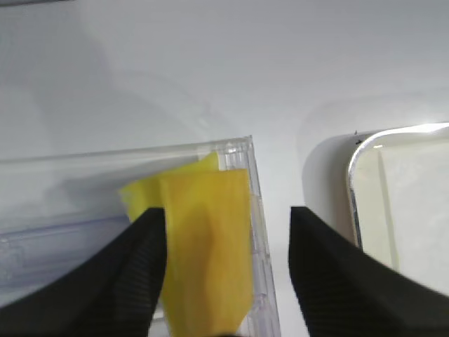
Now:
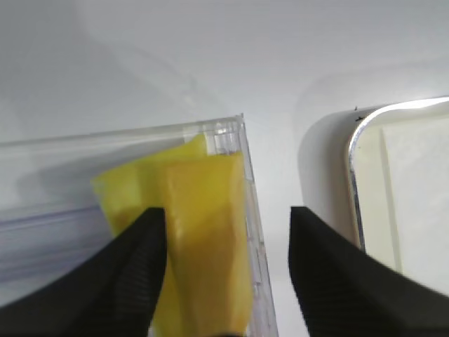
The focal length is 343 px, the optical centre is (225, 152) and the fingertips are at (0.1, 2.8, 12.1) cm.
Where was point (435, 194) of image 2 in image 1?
[432, 213]
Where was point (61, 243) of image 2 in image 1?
[83, 250]
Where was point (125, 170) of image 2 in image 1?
[146, 182]
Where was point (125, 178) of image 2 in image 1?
[146, 190]
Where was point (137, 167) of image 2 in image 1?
[158, 180]
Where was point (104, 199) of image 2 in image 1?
[130, 210]
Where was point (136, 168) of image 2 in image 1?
[156, 180]
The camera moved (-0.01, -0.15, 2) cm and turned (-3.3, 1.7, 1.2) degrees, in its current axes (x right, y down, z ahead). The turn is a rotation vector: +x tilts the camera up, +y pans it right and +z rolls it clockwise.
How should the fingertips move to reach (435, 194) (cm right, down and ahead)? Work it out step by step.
In image 1: (432, 213)
Lens distortion: small
With the camera's turn undone = (432, 213) rotated by (3.3, -1.7, -1.2) degrees = (418, 188)
Disparity in x = 418 − 435 = -17 px
Pixels from centre = 418 − 225 = 193 px
Depth = (focal length × move right − pixels from centre × move ahead) ÷ disparity = (343 × (-0.01) − 193 × 2) ÷ (-17) = (-3.43 − 386) ÷ (-17) = -389.43 ÷ (-17) = 22.9 cm
Right of the camera ≈ 13.9 cm
Down from the camera ≈ 2.7 cm
From the fingertips = (right, down, depth) − fingertips = (13.9, 2.7, 22.9) − (0.1, 2.8, 12.1) = (13.8, -0.1, 10.8) cm
If I closed now, would that point be between the fingertips? no
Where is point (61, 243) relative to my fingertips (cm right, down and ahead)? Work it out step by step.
In image 1: (83, 250)
Lens distortion: small
With the camera's turn undone = (83, 250) rotated by (3.3, -1.7, -1.2) degrees = (75, 233)
Disparity in x = 75 − 61 = 14 px
Pixels from centre = 75 − 225 = -150 px
Depth = (focal length × move right − pixels from centre × move ahead) ÷ disparity = (343 × (-0.01) − (-150) × 2) ÷ 14 = (-3.43 − (-300)) ÷ 14 = 296.57 ÷ 14 = 21.2 cm
Right of the camera = (x − centre x) × depth ÷ focal length = (61 − 225) × 21.2 ÷ 343 = -10.1 cm
Down from the camera = (y − centre y) × depth ÷ focal length = (243 − 152) × 21.2 ÷ 343 = 5.6 cm
From the fingertips = (right, down, depth) − fingertips = (-10.1, 5.6, 21.2) − (0.1, 2.8, 12.1) = (-10.2, 2.8, 9.1) cm
If I closed now, would that point be between the fingertips? no
